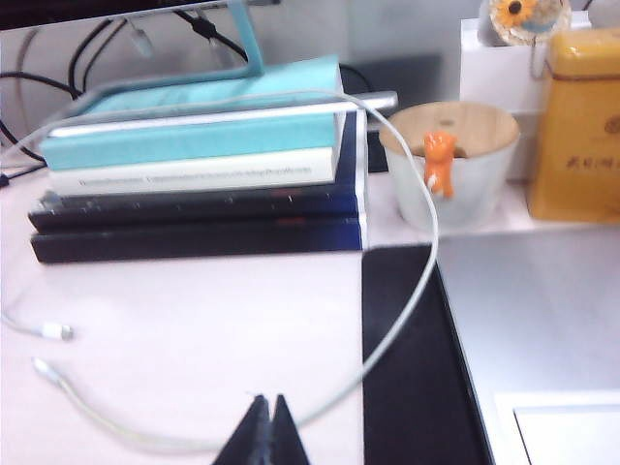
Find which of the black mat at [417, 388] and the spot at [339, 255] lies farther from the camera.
the spot at [339, 255]
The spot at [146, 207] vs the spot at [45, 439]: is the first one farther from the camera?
yes
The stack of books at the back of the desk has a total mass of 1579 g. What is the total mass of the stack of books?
The stack of books has a total mass of 1579 g.
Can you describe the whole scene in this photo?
A slightly blurry view shows a pale desk with a white cable looping across it and dark gripper tips at the bottom. A stack of books stands at the back, beside a pale container with a wooden-looking lid and a small orange figure. A yellow tin is at the right, with a silver surface in front of it and a black strip alongside.
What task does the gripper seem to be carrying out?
It seems to be reaching for or handling the white cable on the desk.
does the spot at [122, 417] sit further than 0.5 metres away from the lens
no
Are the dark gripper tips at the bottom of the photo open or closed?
Closed or nearly closed
